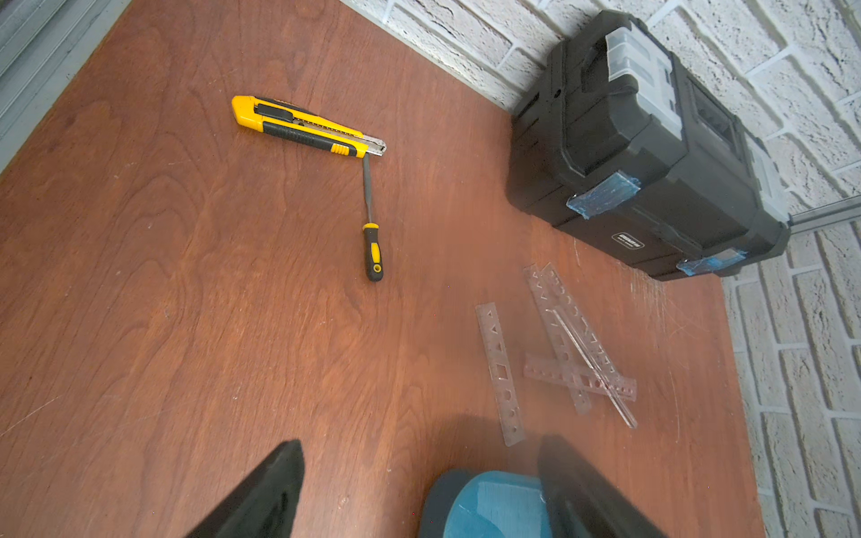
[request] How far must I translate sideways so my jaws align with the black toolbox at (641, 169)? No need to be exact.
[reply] Right: 26 cm.
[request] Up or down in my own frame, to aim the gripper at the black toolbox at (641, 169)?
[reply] Up.
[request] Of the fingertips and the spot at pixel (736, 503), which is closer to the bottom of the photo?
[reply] The spot at pixel (736, 503).
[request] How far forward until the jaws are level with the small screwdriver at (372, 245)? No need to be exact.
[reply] 24 cm.
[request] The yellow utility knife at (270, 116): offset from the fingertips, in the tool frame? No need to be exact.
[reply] Left: 16 cm, up: 8 cm, forward: 28 cm.
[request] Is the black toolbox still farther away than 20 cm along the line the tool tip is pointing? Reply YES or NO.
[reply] YES.
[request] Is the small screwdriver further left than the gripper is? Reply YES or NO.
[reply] YES.
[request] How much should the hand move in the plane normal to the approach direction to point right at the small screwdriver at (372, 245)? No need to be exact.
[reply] Left: 6 cm, down: 4 cm.
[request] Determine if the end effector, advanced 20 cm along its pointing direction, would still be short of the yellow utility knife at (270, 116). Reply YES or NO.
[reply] YES.
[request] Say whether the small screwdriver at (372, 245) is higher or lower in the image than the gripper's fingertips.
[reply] Higher.
